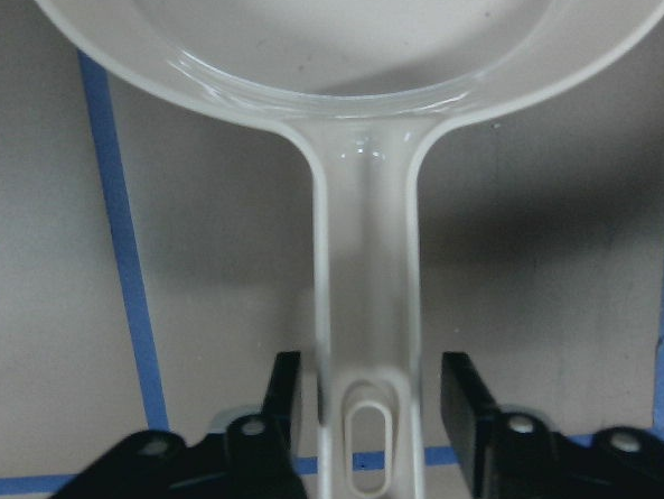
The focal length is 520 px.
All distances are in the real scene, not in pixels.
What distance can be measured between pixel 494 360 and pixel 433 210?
7.5 centimetres

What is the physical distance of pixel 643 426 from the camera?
244mm

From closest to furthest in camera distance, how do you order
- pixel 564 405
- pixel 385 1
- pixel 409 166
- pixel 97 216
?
pixel 409 166, pixel 385 1, pixel 97 216, pixel 564 405

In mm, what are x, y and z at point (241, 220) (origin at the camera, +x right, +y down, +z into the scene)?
(-38, -12, 221)

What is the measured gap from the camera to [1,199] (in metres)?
0.219

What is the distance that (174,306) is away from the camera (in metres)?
0.230

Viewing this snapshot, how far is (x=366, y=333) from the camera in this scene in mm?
164

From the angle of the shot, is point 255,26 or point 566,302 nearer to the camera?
point 255,26

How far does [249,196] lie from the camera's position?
21.9cm

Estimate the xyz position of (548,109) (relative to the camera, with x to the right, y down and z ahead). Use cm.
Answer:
(8.8, -5.7, 21.2)

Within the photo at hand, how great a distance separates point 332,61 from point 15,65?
0.125 metres

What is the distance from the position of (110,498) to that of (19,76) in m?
0.184

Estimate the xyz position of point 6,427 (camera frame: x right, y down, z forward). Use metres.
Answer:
(-0.151, 0.083, 0.243)

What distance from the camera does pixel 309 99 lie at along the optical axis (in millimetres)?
206

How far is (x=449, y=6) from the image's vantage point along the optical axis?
0.199 m

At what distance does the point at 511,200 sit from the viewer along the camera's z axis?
0.720 feet

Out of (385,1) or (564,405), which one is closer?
(385,1)

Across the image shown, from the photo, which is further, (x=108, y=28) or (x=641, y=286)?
(x=641, y=286)

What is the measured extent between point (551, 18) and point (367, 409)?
0.157 m

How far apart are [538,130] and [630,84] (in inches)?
1.59

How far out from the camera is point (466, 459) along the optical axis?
0.132m

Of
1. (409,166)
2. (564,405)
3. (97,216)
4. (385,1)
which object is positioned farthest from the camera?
(564,405)

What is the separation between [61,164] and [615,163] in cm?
22.9
